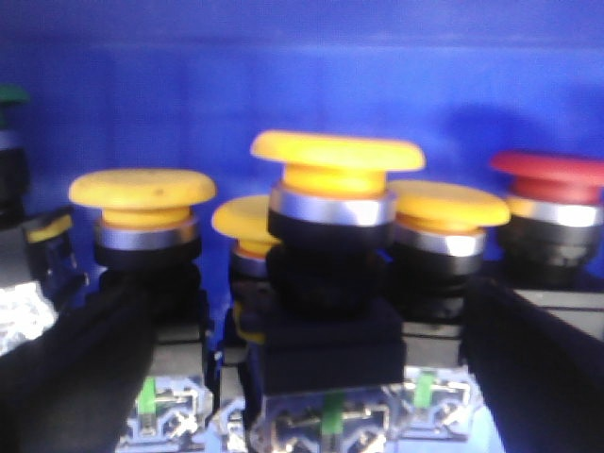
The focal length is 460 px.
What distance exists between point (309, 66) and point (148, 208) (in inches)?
2.67

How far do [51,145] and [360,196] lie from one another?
0.103m

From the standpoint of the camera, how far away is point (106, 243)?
0.382 feet

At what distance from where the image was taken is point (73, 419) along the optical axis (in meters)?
0.071

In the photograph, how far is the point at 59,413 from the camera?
0.068 metres

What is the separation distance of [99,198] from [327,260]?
2.32 inches

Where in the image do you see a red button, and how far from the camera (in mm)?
(553, 175), 124 mm

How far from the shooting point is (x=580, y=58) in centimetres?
15.3

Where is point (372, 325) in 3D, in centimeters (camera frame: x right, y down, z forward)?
(1.4, 2.4, 9.4)

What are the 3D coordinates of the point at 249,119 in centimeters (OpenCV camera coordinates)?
(-1.7, -2.8, 15.1)

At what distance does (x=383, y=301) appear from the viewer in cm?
10.4

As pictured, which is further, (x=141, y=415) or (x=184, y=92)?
(x=184, y=92)

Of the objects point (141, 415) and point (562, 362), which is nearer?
point (562, 362)

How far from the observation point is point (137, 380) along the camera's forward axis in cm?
9.2

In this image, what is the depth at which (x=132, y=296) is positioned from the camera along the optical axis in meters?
0.093

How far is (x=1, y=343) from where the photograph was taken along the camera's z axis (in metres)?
0.116

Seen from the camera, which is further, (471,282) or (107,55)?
(107,55)
